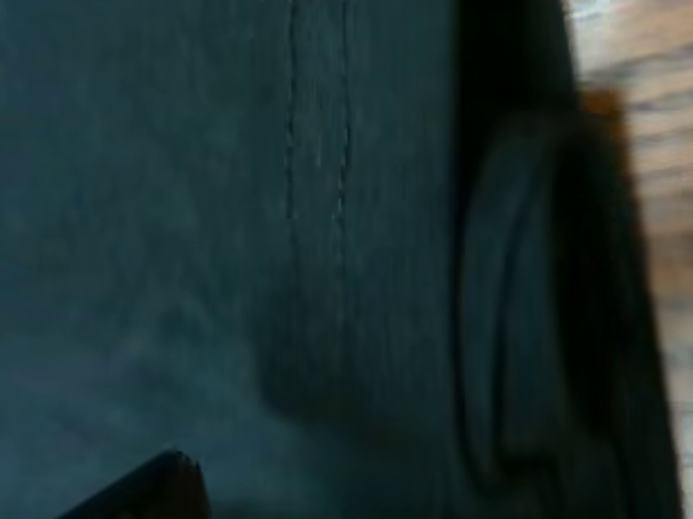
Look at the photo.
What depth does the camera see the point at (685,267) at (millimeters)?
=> 101 millimeters
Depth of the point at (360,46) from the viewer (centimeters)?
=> 10.8 centimeters
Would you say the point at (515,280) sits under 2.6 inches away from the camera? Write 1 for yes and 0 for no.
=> 0
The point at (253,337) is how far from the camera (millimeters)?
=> 135 millimeters
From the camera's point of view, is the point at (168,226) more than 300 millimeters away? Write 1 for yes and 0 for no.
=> 0
